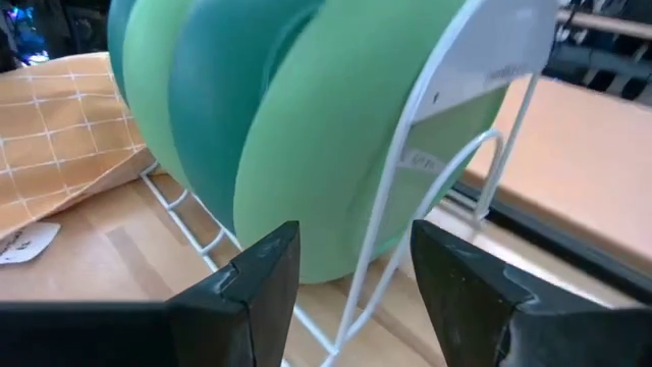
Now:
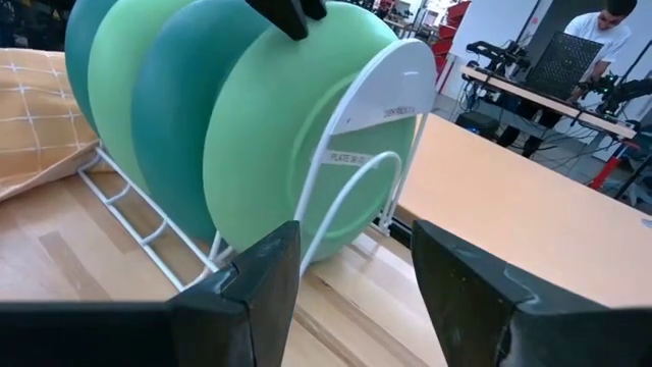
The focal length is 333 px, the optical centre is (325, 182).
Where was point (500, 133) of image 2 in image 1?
[590, 79]
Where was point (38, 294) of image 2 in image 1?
[111, 296]
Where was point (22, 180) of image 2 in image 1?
[90, 186]
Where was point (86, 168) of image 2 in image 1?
[148, 172]
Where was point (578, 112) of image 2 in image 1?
out of view
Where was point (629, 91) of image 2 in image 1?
out of view
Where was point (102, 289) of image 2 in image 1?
[168, 289]
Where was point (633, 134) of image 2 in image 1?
out of view
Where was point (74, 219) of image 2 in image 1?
[140, 220]
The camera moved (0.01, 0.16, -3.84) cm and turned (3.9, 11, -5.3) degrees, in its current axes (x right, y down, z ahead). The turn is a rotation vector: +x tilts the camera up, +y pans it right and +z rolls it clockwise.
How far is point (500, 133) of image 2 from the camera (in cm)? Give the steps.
Match in image 1: (590, 79)
Lens distortion: small
With the camera's turn undone = (590, 79) rotated by (-3.9, -11, 5.3) degrees = (502, 133)
Shift in x = 502 - 500 = 2 px, too small to triangulate
Estimated depth: about 295.9 cm
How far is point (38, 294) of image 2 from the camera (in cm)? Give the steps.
Match in image 1: (111, 296)
Lens distortion: small
With the camera's turn undone = (111, 296) rotated by (-3.9, -11, 5.3) degrees = (-15, 316)
Shift in x = -15 - 38 = -53 px
Pixels from centre = -15 - 325 = -340 px
Depth = (focal length * move right - pixels from centre * move ahead) / shift = (333 * 0.01 - (-340) * (-3.84)) / (-53) = (3.33 - 1305.6) / (-53) = -1302.27 / (-53) = 24.6 cm
